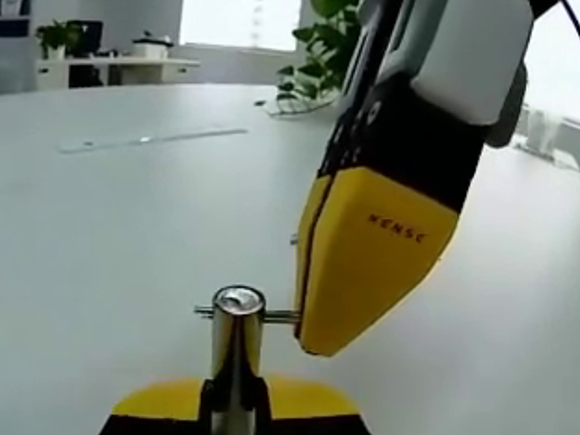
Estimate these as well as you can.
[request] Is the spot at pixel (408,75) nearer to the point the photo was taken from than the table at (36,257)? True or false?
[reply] true
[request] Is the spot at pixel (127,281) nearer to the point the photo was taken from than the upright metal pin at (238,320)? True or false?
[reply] false
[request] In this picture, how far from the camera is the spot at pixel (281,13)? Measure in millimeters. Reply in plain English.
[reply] Along the camera's viewing axis, the spot at pixel (281,13) is 3113 mm out.
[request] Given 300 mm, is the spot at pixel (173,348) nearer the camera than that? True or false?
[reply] true
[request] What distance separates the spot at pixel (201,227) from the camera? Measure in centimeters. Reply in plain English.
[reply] Relative to the camera, the spot at pixel (201,227) sits at a depth of 27.4 cm.
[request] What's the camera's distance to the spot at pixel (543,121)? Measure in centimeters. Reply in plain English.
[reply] In this image, the depth of the spot at pixel (543,121) is roughly 128.9 cm.
